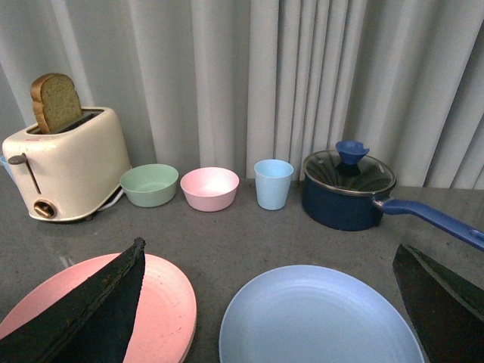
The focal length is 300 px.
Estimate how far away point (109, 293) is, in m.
0.075
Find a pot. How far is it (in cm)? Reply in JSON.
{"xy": [348, 190], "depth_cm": 50.6}
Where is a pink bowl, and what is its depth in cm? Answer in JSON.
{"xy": [209, 188], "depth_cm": 64.5}
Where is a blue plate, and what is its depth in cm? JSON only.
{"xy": [318, 318], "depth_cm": 38.3}
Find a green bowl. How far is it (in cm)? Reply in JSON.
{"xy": [149, 184], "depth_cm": 65.9}
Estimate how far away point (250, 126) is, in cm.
65.2
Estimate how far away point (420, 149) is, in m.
0.651
